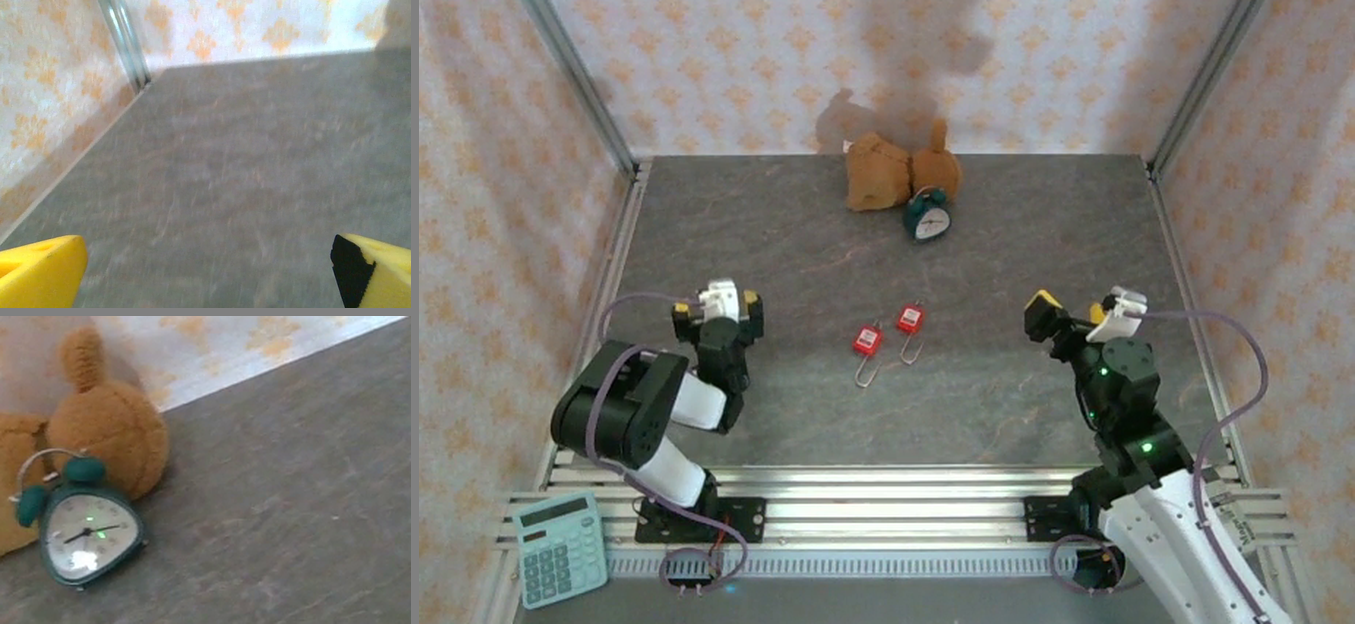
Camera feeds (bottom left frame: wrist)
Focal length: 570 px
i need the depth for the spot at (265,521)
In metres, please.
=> Somewhere near 0.46m.
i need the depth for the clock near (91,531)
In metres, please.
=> Somewhere near 0.47m.
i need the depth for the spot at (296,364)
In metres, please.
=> Somewhere near 0.62m.
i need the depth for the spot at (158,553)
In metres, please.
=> Somewhere near 0.48m.
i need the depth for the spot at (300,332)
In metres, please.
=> Somewhere near 0.61m.
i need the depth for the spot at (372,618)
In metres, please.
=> Somewhere near 0.35m.
